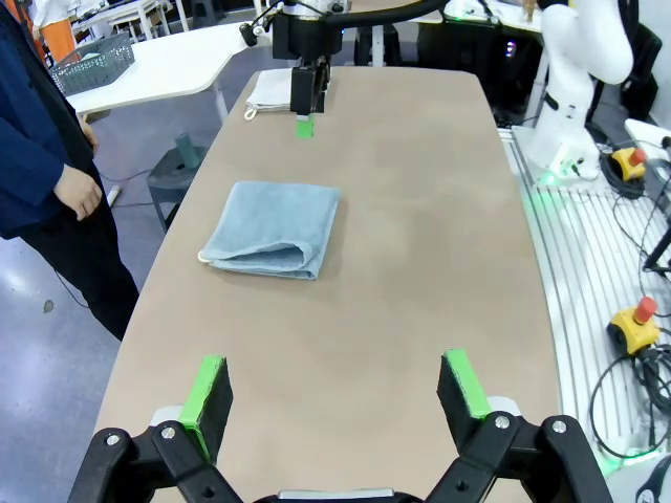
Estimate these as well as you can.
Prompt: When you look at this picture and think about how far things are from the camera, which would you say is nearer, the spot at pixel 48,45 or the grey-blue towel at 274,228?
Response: The grey-blue towel at 274,228

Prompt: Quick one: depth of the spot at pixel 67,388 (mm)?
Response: 1332 mm

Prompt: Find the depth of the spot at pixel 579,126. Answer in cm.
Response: 71.9 cm

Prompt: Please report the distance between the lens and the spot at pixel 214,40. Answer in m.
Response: 1.183 m

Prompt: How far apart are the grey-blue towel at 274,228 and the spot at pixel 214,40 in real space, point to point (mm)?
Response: 1015 mm

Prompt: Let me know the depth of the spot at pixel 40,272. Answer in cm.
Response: 172.5 cm

